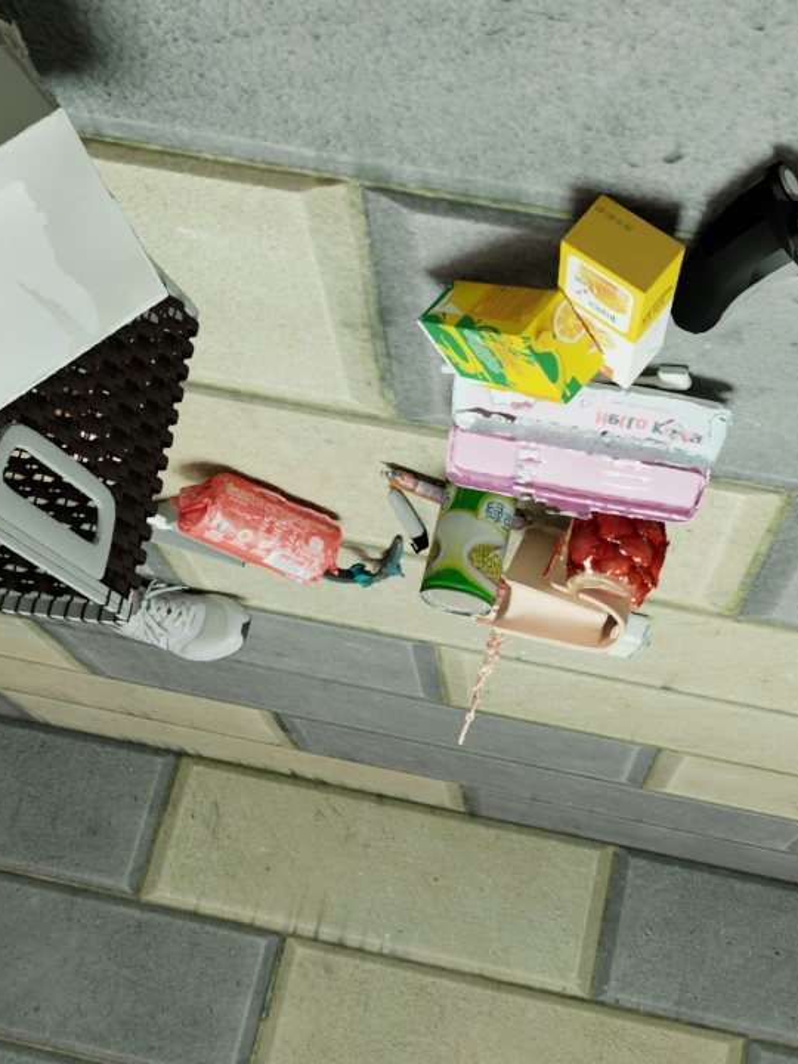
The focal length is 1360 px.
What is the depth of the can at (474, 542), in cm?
118.8
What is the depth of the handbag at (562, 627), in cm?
125.0
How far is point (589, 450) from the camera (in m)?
0.996
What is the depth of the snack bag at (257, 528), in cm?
135.2
